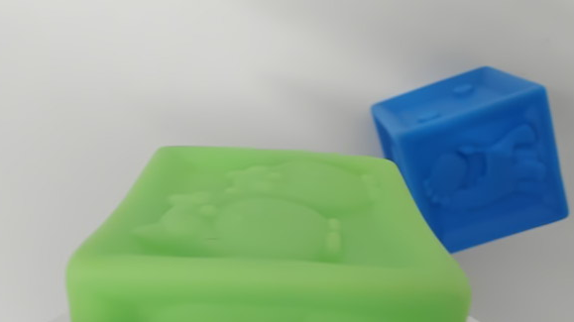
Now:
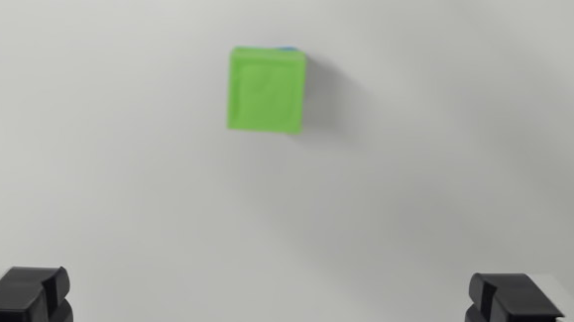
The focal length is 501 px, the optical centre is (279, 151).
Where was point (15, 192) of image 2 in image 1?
out of view
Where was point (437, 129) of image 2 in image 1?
out of view
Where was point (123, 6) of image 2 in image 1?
[134, 85]
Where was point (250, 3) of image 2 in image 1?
[379, 9]
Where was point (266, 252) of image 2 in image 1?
out of view
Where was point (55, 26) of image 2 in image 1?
[18, 156]
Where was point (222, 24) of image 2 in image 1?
[331, 66]
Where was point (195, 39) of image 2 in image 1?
[285, 108]
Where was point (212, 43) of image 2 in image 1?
[319, 107]
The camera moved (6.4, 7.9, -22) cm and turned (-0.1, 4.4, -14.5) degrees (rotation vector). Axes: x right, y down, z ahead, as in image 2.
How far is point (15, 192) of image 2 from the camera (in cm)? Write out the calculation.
Same point in image 1: out of view, so can't triangulate
Estimated depth ≈ 46.8 cm
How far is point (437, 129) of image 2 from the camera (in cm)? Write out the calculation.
Same point in image 1: out of view, so can't triangulate
Estimated depth ≈ 45.7 cm
